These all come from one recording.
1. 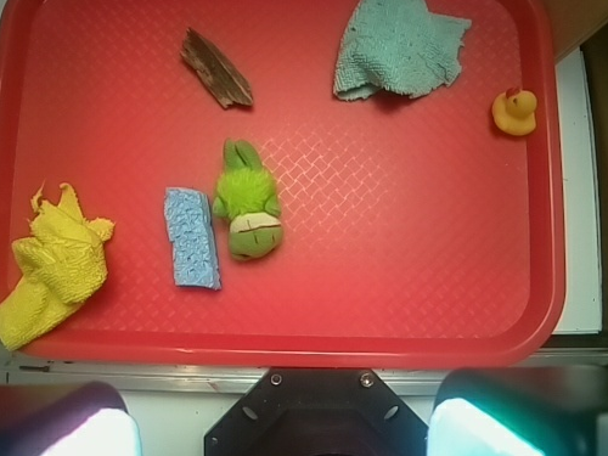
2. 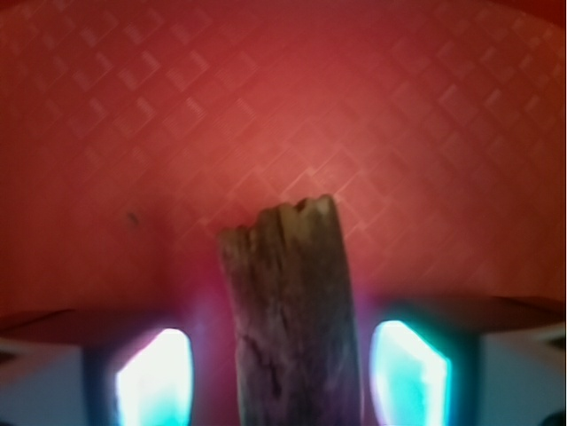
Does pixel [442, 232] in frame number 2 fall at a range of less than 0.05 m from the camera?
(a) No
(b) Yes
(a)
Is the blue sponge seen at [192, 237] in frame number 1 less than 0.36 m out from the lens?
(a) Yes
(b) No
(a)
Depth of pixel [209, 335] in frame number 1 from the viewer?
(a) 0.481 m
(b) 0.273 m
(b)
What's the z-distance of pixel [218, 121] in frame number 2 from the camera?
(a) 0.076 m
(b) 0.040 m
(a)
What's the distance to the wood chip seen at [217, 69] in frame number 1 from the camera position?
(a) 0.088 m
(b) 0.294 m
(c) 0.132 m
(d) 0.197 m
(b)
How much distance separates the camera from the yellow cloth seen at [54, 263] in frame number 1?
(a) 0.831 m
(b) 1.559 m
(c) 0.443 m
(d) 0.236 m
(d)
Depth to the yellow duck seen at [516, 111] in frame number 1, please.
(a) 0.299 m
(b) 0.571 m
(a)
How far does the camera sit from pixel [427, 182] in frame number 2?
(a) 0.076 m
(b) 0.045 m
(a)
